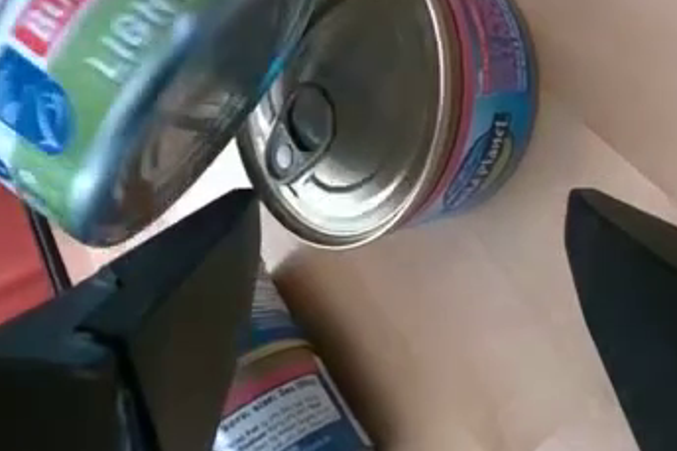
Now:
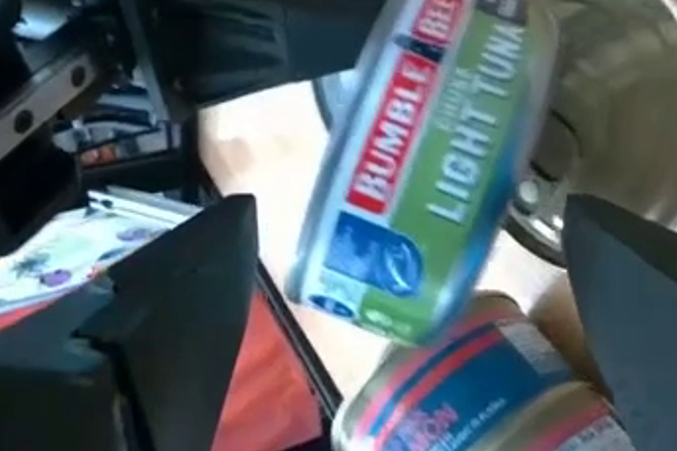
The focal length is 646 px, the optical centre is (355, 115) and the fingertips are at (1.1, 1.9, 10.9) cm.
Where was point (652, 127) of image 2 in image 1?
[394, 118]
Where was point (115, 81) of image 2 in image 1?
out of view
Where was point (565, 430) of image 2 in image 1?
[272, 381]
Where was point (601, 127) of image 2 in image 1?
[355, 110]
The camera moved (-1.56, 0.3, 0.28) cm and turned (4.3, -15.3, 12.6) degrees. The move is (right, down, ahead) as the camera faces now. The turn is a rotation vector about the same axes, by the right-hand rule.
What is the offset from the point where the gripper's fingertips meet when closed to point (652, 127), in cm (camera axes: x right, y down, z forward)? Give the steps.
Match in image 1: (394, 118)
Lens distortion: small
Corrected for the turn = (394, 118) rotated by (-4.3, 15.3, -12.6) degrees = (579, 139)
Shift in x = 579 - 652 = -73 px
Pixels from centre = 579 - 355 = 224 px
Depth = (focal length × move right - pixels from centre × move ahead) / shift = (646 × (-1.56) - 224 × 0.28) / (-73) = (-1007.76 - 62.72) / (-73) = -1070.48 / (-73) = 14.7 cm
Right of the camera = (x - centre x) × depth / focal length = (652 - 355) × 14.7 / 646 = 6.8 cm
Down from the camera = (y - centre y) × depth / focal length = (127 - 115) × 14.7 / 646 = 0.3 cm
From the fingertips = (right, down, depth) - fingertips = (6.8, 0.3, 14.7) - (1.1, 1.9, 10.9) = (5.7, -1.6, 3.8) cm
Would the fingertips close on that exact spot? no
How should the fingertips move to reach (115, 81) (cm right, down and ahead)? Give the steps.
Match in image 1: out of view, so can't triangulate
Estimated depth ≈ 19.5 cm
Right of the camera = (x - centre x) × depth / focal length = (115 - 355) × 19.5 / 646 = -7.2 cm
Down from the camera = (y - centre y) × depth / focal length = (81 - 115) × 19.5 / 646 = -1.0 cm
From the fingertips = (right, down, depth) - fingertips = (-7.2, -1.0, 19.5) - (1.1, 1.9, 10.9) = (-8.3, -2.9, 8.6) cm
Would the fingertips close on that exact spot? no
